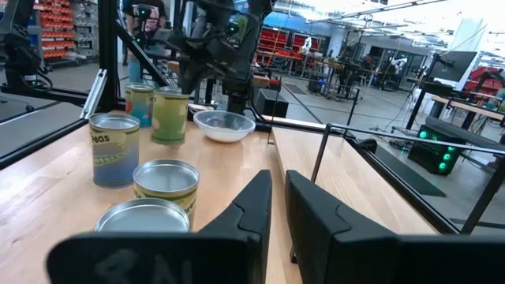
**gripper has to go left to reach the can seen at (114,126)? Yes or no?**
Yes

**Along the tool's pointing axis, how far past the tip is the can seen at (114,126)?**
Around 252 millimeters

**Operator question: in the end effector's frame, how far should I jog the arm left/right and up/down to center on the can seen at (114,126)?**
209 millimeters to the left; 51 millimeters down

